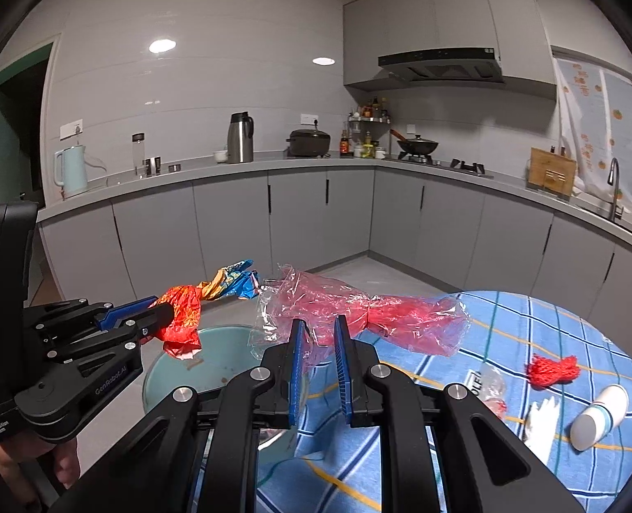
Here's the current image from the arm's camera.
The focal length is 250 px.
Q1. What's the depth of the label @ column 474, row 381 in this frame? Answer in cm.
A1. 24 centimetres

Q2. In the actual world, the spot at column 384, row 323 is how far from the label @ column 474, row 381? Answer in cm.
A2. 23 centimetres

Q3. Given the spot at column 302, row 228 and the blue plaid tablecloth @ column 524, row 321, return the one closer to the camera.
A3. The blue plaid tablecloth @ column 524, row 321

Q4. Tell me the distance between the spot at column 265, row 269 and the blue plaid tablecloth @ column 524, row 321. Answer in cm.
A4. 130 centimetres

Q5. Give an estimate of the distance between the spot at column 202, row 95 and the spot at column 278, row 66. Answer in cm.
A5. 65 centimetres

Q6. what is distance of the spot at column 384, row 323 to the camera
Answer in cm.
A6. 13 centimetres

